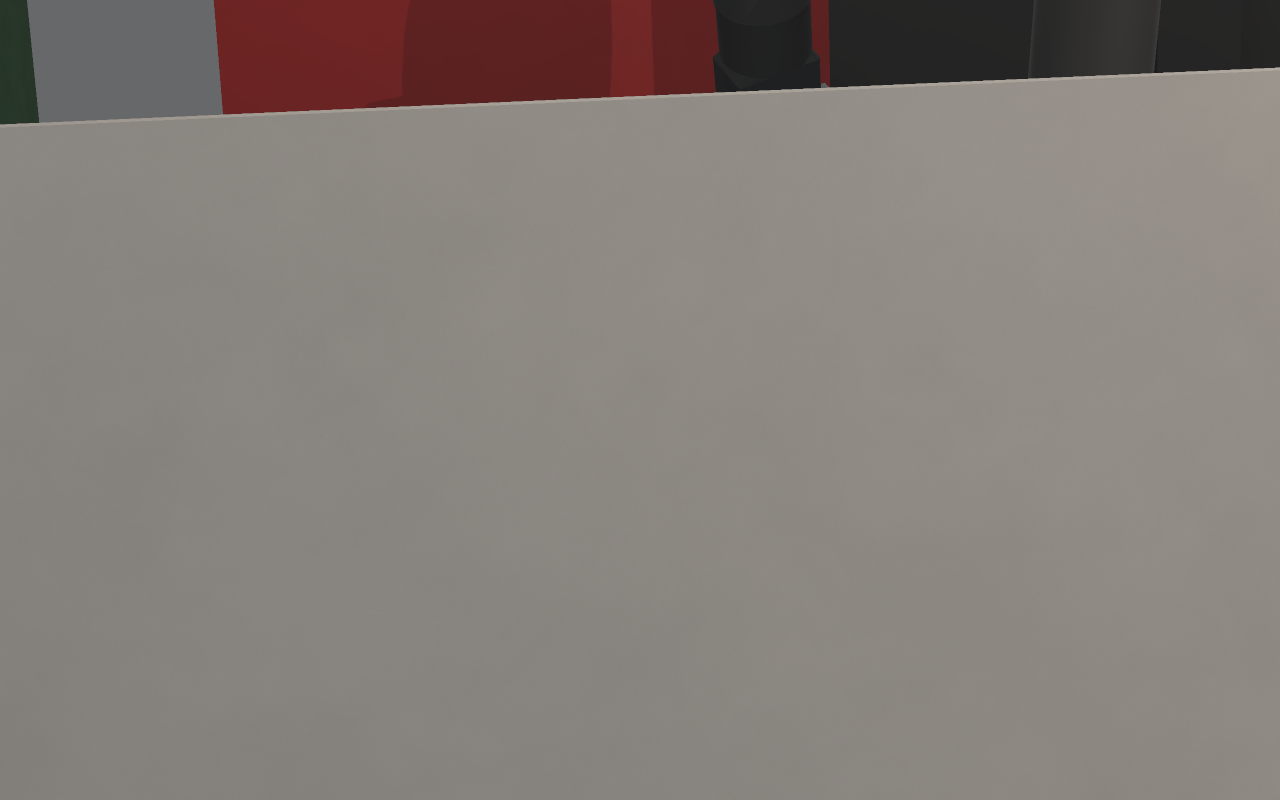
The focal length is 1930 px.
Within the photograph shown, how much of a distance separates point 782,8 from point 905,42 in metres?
0.158

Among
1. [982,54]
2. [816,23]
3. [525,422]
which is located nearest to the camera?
[525,422]

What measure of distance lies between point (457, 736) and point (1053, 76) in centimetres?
61.6

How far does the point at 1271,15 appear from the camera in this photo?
1335 mm

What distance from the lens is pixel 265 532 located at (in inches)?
23.79

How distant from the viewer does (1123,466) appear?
0.631 meters

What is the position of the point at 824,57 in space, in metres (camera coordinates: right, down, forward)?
(0.157, -0.291, 1.635)

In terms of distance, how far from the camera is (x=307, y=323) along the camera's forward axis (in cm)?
59.3

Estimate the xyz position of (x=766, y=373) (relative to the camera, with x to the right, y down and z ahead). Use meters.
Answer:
(0.040, -0.008, 0.612)

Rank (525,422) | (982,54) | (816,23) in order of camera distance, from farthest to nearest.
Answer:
(816,23) > (982,54) > (525,422)

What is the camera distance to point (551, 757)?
62.9 centimetres

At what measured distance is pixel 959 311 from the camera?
61.5 cm

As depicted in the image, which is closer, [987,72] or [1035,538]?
[1035,538]

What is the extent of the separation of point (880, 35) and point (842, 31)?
2.8 centimetres

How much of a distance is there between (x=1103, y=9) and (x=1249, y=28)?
33.0cm

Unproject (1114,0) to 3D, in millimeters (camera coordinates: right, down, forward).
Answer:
(260, -219, 1058)

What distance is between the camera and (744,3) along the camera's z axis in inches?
50.24

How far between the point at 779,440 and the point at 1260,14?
86.4 cm

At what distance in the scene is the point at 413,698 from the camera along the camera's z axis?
62.0cm

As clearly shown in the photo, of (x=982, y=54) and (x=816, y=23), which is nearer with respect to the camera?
(x=982, y=54)

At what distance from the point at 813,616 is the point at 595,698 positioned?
7.6 centimetres

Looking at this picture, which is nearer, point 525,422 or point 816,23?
point 525,422

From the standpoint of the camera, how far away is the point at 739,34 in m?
1.300
